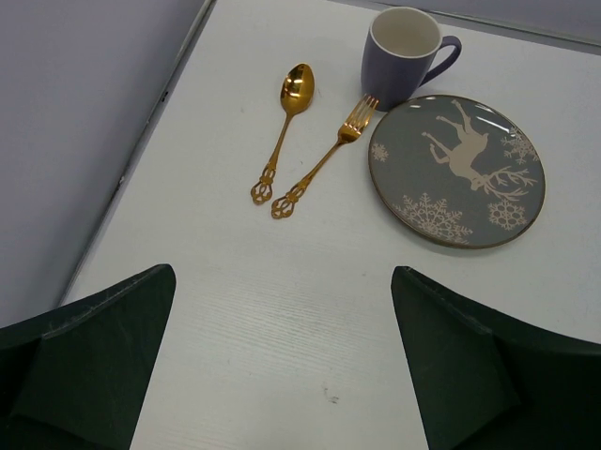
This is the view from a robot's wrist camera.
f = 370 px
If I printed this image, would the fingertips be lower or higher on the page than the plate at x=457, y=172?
Lower.
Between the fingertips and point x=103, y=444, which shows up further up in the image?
The fingertips.
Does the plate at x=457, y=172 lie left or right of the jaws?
Right.
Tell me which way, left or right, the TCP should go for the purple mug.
Right.
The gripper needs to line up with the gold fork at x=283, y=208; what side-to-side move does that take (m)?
0.012 meters left.
